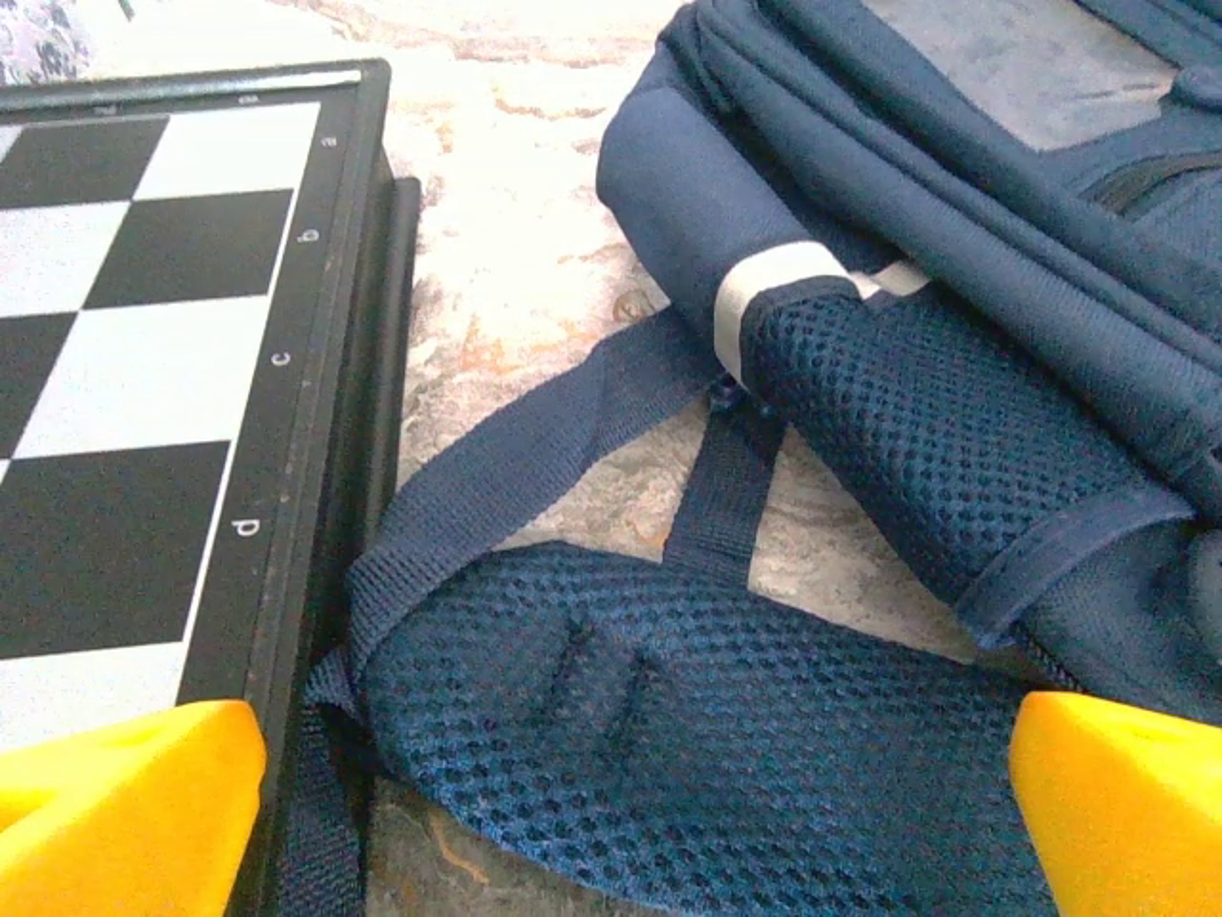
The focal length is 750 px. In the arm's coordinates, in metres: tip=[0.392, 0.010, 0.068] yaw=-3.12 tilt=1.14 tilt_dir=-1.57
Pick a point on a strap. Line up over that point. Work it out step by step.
Strap: pixel (711, 543)
Where the gripper would land: (614, 815)
Error right in the image ≈ 0.022 m
Error up in the image ≈ 0.062 m
Image right, in the arm's axes = (cos(yaw), sin(yaw)) = (cos(-3.12), sin(-3.12)) = (-1.000, -0.022)
Image up, in the arm's axes = (-sin(yaw), cos(yaw)) = (0.022, -1.000)
Move = error right × image right + error up × image up = 0.022 × (-1.000, -0.022) + 0.062 × (0.022, -1.000) = (-0.021, -0.062) m
Target = tip + move = (0.392, 0.010) + (-0.021, -0.062) = (0.371, -0.052) m
Length of the move = √((-0.021)² + (-0.062)²) = 0.065 m
Already lined up (within 0.02 m)? 0.065 ≥ 0.02, so no
